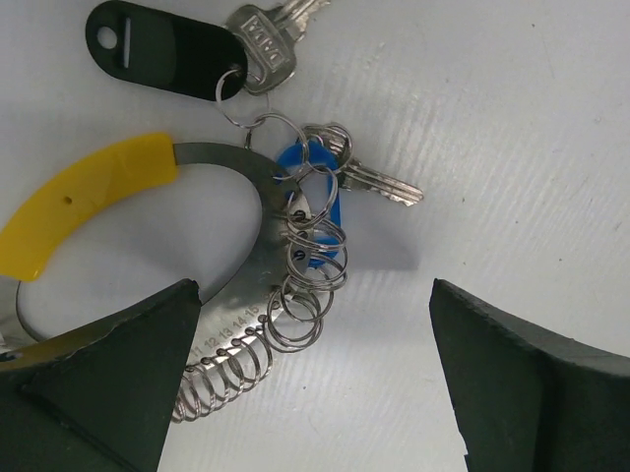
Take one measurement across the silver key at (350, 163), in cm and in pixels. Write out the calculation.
Physical span: about 4.6 cm
Edges: (305, 126), (398, 202)
Span in pixels = sqrt((398 - 305)^2 + (202 - 126)^2) = 120 px
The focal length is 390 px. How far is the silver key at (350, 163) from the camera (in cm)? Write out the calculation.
Distance = focal length * physical span / span in pixels = 390 * 4.6 / 120 = 14.9 cm
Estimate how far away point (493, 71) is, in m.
0.134
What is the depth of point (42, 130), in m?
0.126
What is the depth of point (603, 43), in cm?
13.4
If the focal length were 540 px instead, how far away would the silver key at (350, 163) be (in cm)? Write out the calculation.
Distance = focal length * physical span / span in pixels = 540 * 4.6 / 120 = 20.7 cm
